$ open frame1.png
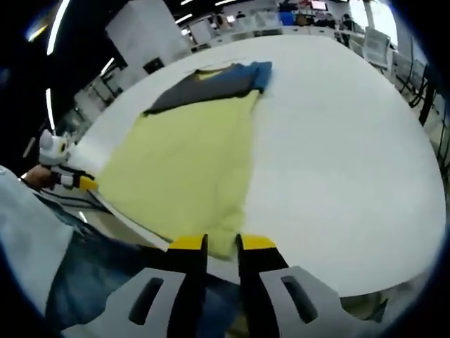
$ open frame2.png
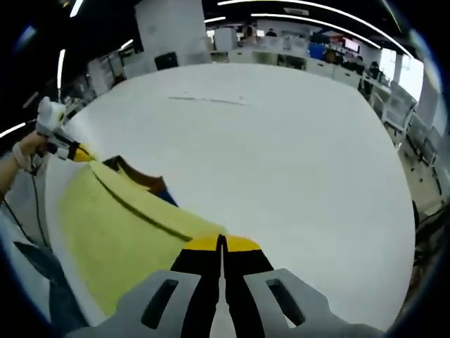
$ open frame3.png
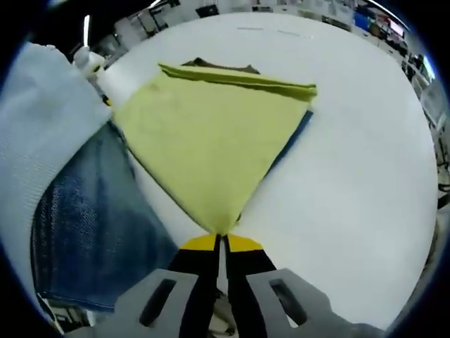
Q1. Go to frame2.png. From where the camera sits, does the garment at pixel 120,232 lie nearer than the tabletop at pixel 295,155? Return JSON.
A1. {"answer": true}

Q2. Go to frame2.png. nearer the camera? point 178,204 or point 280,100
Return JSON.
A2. {"answer": "point 178,204"}

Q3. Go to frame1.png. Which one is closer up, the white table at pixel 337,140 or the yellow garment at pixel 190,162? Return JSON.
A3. {"answer": "white table"}

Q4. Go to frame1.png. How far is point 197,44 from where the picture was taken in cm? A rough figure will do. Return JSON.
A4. {"answer_cm": 188}

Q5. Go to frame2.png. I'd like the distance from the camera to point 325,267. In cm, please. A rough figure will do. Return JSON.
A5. {"answer_cm": 10}

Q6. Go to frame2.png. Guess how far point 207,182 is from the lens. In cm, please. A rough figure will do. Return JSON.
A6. {"answer_cm": 20}

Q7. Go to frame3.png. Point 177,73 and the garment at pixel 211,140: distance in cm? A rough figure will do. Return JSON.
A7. {"answer_cm": 20}

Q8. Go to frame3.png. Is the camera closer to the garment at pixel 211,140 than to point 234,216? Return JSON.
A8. {"answer": false}

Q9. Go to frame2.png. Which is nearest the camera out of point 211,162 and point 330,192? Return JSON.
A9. {"answer": "point 330,192"}

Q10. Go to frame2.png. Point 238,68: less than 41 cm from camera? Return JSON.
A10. {"answer": false}

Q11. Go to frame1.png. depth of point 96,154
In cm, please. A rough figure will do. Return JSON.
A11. {"answer_cm": 43}

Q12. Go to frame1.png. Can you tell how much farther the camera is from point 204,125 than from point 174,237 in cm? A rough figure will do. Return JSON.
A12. {"answer_cm": 9}

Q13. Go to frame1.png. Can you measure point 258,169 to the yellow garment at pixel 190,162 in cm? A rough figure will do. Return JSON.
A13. {"answer_cm": 9}

